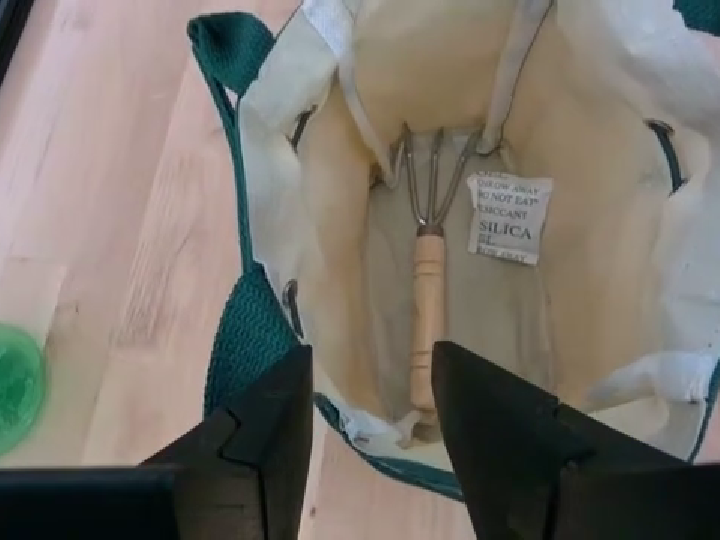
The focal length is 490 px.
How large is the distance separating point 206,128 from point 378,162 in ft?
0.44

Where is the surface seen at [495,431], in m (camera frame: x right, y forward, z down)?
(0.021, 0.076, 0.025)

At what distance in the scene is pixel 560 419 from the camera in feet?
0.23

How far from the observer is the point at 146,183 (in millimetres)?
320

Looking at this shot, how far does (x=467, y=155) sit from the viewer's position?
0.29m

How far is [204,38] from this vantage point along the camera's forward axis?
0.15 metres

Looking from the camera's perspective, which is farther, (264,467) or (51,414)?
(51,414)

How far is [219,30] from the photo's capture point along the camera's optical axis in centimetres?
15.5

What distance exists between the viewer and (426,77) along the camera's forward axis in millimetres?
251

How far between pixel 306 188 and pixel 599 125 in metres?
0.12

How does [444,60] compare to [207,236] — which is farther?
[207,236]

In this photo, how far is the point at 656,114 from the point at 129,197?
11.62 inches

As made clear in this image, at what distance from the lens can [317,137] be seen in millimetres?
194

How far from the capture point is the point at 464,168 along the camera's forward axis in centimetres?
28.7

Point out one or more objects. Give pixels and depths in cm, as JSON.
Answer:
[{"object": "white silica packet", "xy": [509, 221], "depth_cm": 26.3}]

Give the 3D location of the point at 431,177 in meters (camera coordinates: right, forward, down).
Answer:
(0.041, 0.287, -0.054)

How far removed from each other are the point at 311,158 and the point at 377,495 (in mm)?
169

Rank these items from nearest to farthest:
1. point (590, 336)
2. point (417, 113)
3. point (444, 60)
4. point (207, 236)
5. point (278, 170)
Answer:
point (278, 170) → point (590, 336) → point (444, 60) → point (417, 113) → point (207, 236)
